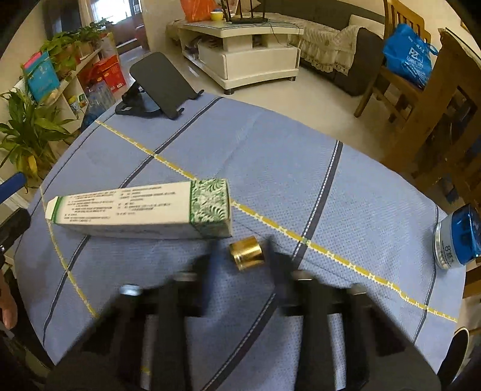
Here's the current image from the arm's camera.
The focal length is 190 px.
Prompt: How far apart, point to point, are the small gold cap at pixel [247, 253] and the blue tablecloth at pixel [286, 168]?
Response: ~9 centimeters

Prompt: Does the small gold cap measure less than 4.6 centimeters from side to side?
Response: yep

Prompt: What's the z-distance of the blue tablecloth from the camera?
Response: ~16 centimeters

